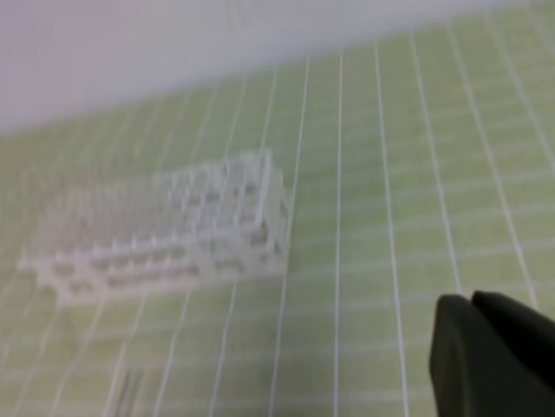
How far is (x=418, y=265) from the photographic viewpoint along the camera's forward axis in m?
0.43

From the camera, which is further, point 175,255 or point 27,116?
point 27,116

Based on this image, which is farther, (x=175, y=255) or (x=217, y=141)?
(x=217, y=141)

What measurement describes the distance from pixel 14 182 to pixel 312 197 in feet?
1.58

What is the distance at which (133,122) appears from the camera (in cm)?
79.2

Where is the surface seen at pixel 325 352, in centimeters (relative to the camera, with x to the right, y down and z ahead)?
(4.3, 9.8, 40.0)

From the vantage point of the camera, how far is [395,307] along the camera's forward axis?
408 millimetres

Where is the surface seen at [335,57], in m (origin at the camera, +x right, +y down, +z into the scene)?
(0.092, -0.227, 0.731)

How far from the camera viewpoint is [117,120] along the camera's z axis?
32.14 inches

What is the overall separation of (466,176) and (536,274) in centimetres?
12.5

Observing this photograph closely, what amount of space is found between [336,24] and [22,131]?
55.0 cm

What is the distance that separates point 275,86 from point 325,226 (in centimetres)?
30.5

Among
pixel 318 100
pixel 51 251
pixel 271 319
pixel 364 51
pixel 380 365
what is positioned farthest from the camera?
pixel 364 51

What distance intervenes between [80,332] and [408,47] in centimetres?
52.0

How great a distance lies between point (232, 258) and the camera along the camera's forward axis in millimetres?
456

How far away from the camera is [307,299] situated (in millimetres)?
442

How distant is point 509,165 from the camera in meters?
0.48

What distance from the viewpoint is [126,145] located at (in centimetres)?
74.6

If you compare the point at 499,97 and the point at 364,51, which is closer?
the point at 499,97

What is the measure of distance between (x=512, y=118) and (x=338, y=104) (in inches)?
7.94

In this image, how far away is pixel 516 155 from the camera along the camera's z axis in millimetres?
481

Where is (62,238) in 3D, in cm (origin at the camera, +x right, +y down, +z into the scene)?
(-20.8, 1.6, 53.7)

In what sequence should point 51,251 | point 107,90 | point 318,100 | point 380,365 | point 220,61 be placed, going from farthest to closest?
point 107,90
point 220,61
point 318,100
point 51,251
point 380,365
